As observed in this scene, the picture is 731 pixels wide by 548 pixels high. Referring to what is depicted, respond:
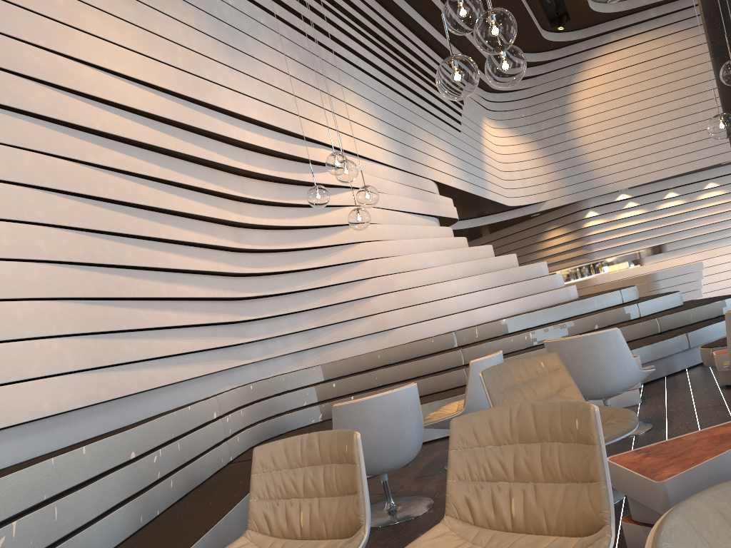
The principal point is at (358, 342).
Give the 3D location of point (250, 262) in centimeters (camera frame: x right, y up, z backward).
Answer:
(-89, 65, -520)

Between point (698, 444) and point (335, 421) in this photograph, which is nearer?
point (698, 444)

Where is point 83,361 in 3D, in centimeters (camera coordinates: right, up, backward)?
(-137, -10, -313)

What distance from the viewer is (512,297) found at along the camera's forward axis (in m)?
7.13

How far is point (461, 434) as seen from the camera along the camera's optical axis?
7.20 feet

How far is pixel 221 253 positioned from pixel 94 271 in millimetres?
1513

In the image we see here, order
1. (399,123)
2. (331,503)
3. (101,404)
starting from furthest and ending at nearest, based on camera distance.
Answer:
(399,123), (101,404), (331,503)

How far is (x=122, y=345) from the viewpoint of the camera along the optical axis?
11.5 feet

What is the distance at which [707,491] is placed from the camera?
991 millimetres

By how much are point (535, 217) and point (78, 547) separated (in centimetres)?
1305

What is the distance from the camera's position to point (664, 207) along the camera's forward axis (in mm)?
13310

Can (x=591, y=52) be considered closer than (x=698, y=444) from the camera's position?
No

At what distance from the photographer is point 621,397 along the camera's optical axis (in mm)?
5244

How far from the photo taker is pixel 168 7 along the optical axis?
13.5 feet

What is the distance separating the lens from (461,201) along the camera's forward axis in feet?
35.3

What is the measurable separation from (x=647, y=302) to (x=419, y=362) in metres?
2.82

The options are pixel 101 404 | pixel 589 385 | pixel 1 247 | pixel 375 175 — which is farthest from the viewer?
pixel 375 175

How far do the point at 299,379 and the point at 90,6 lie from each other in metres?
3.46

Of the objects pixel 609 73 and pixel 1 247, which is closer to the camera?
pixel 1 247

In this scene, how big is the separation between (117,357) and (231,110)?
6.88 feet

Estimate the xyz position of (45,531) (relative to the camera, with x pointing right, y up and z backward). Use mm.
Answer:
(-1286, -781, -2586)

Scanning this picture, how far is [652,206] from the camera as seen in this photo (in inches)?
524

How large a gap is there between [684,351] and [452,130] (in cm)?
530
